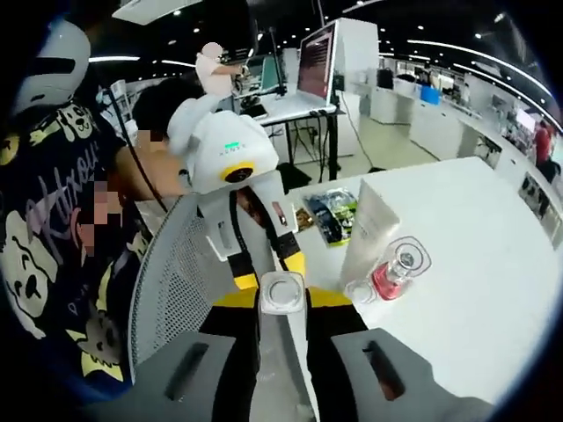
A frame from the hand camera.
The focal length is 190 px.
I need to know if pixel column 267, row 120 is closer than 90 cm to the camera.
Yes
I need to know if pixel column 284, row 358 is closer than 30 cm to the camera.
Yes
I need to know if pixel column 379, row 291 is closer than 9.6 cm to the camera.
No
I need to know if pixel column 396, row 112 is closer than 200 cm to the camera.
No
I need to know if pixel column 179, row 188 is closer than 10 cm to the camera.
No
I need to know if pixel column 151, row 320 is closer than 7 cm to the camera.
No
